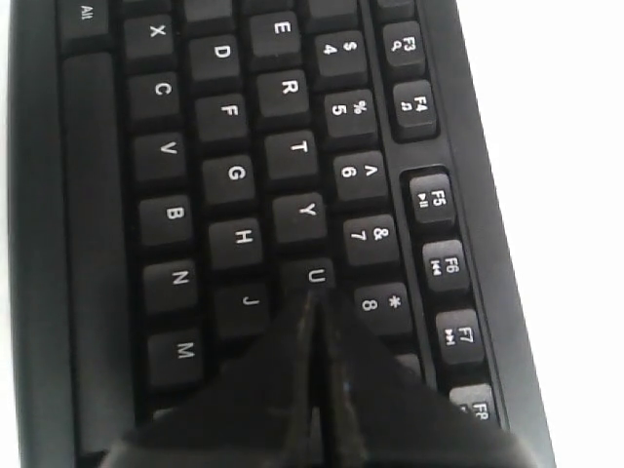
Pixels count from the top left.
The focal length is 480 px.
- tool tip to the keyboard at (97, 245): 7 cm
